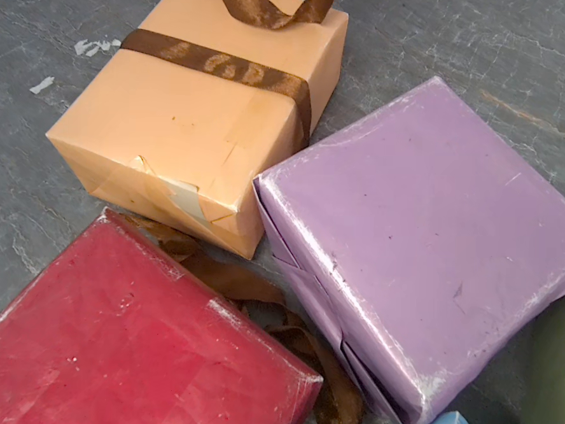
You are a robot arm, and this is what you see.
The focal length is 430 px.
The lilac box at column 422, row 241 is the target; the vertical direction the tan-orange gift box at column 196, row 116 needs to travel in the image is down.
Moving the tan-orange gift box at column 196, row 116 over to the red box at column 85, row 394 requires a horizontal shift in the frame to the left.
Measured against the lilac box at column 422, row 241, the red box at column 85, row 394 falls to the left in the image.
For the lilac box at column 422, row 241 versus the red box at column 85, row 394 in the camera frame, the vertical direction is up.
